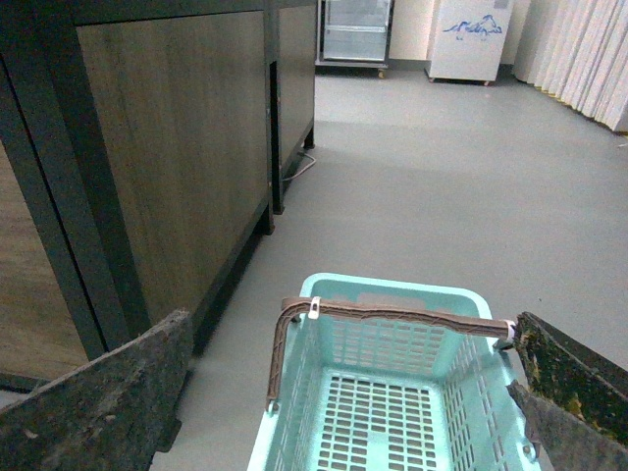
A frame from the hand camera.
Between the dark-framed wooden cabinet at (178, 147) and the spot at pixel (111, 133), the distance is 14.8 cm.
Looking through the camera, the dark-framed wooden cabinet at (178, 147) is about 55.5 cm away.
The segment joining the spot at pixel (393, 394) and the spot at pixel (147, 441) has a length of 65.7 cm.
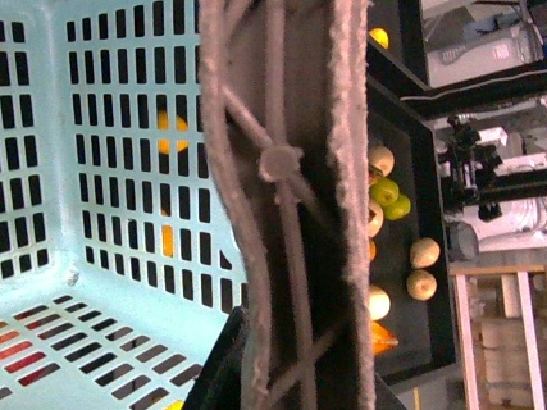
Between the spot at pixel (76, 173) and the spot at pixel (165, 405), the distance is 16.9 cm.
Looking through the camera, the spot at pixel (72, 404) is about 25.2 cm away.
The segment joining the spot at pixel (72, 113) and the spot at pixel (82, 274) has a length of 11.4 cm.
